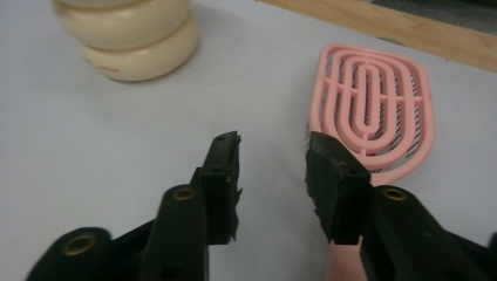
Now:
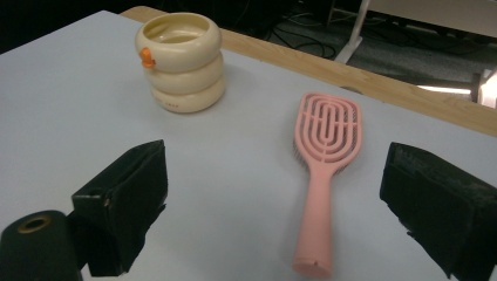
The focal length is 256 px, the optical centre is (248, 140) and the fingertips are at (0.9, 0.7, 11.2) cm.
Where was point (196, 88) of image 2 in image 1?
[147, 37]
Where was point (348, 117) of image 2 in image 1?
[404, 87]
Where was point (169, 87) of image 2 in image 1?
[99, 38]
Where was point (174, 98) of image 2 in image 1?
[112, 58]
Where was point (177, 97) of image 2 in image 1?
[119, 56]
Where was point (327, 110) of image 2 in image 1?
[365, 75]
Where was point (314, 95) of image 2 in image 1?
[342, 49]
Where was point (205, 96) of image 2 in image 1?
[166, 52]
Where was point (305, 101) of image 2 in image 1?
[327, 59]
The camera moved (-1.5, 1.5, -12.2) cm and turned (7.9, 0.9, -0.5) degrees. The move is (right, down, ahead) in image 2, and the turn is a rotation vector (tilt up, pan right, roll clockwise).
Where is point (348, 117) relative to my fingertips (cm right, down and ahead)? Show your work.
Same point in image 1: (404, 87)
Lens distortion: small
Without the rotation = (404, 87) rotated by (-7.9, -0.9, 0.5) degrees = (396, 125)
Parallax in x = 396 - 348 = 48 px
Pixels from centre = 396 - 248 = 148 px
Depth = (focal length * move right - pixels from centre * move ahead) / parallax = (256 * (-1.5) - 148 * (-12.2)) / 48 = (-384 - (-1805.6)) / 48 = 1421.6 / 48 = 29.6 cm
Right of the camera: about 11.7 cm
Down from the camera: about -2.6 cm
From the fingertips = (right, down, depth) - fingertips = (11.7, -2.6, 29.6) - (0.9, 0.7, 11.2) = (10.8, -3.3, 18.4) cm
Would closing now pinch that exact spot? no
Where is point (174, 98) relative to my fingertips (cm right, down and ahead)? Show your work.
Same point in image 1: (112, 58)
Lens distortion: small
Without the rotation = (112, 58) rotated by (-7.9, -0.9, 0.5) degrees = (112, 94)
Parallax in x = 112 - 174 = -62 px
Pixels from centre = 112 - 248 = -136 px
Depth = (focal length * move right - pixels from centre * move ahead) / parallax = (256 * (-1.5) - (-136) * (-12.2)) / (-62) = (-384 - 1659.2) / (-62) = -2043.2 / (-62) = 33.0 cm
Right of the camera = (x - centre x) * depth / focal length = (174 - 248) * 33.0 / 256 = -9.5 cm
Down from the camera = (y - centre y) * depth / focal length = (98 - 140) * 33.0 / 256 = -5.4 cm
From the fingertips = (right, down, depth) - fingertips = (-9.5, -5.4, 33.0) - (0.9, 0.7, 11.2) = (-10.4, -6.1, 21.8) cm
Would closing now pinch that exact spot? no
